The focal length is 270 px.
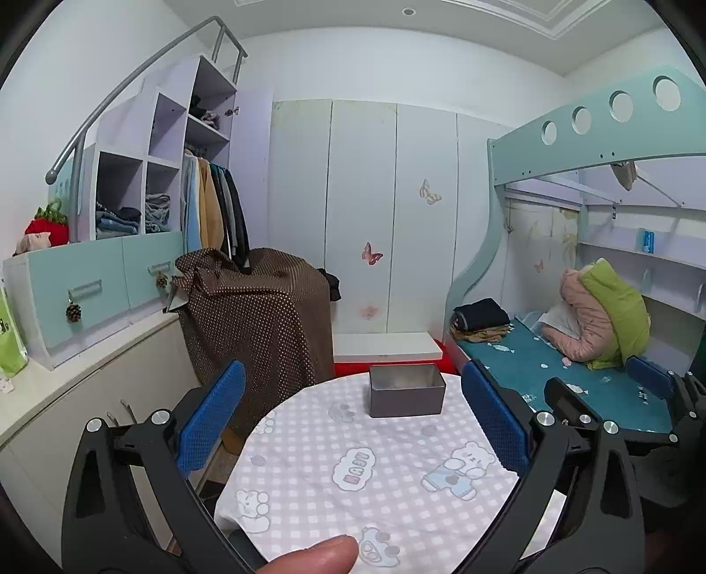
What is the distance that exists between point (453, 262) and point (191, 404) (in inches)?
65.88

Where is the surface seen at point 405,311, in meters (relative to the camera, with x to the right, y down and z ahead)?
(0.321, 0.171, 1.658)

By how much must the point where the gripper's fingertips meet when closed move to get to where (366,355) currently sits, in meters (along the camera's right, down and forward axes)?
(0.068, 0.335, 1.254)

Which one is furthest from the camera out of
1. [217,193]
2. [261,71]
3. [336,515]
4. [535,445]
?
[261,71]

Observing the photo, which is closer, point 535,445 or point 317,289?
point 535,445

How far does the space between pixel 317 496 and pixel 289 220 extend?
1.440 m

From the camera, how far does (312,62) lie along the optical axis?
4.262ft

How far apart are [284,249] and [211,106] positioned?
42.05 inches

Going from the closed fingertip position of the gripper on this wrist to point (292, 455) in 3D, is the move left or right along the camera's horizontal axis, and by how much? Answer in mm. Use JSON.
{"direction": "left", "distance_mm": 98}

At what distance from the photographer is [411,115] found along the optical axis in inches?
55.25

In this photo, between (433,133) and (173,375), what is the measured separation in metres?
1.806

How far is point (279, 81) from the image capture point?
1321mm

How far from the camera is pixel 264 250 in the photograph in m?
1.404

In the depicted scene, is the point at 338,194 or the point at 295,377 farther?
the point at 338,194

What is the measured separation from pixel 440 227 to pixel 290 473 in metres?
1.508

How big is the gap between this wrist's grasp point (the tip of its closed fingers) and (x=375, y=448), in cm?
35.1

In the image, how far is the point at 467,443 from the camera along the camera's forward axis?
379 millimetres

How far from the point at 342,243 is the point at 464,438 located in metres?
1.304

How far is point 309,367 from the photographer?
875 mm

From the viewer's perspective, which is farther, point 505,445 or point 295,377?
point 295,377

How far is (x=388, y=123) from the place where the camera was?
4.645 feet

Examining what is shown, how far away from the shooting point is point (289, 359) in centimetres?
86.1

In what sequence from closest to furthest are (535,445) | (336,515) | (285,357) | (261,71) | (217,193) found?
1. (535,445)
2. (336,515)
3. (285,357)
4. (217,193)
5. (261,71)

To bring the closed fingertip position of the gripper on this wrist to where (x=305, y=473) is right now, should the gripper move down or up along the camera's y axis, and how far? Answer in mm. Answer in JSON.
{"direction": "down", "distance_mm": 248}

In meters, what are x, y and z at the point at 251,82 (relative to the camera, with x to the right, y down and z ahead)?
(-0.662, -1.306, 1.307)

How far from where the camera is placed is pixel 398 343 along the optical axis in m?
1.516

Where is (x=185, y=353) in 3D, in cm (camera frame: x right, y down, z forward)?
(-63.4, 26.3, 86.2)
